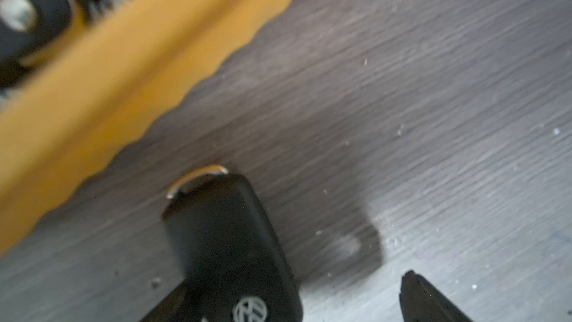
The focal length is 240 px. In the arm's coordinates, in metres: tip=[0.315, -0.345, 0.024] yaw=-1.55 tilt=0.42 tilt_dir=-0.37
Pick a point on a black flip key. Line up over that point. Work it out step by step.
Black flip key: at (217, 224)
Spot straight below the gripper: (299, 290)
Gap right in the image ≈ -0.029 m
Gap up in the image ≈ 0.031 m
Image right, in the arm's axes = (cos(yaw), sin(yaw)) = (cos(-1.55), sin(-1.55)) = (0.021, -1.000)
Image up, in the arm's axes = (-sin(yaw), cos(yaw)) = (1.000, 0.021)
Move = gap right × image right + gap up × image up = -0.029 × (0.021, -1.000) + 0.031 × (1.000, 0.021) = (0.030, 0.030) m
Target = tip + move = (0.315, -0.345) + (0.030, 0.030) = (0.345, -0.315) m
Distance to move = √(0.030² + 0.030²) = 0.042 m
Lined up already (within 0.02 m)? 0.042 ≥ 0.02, so no
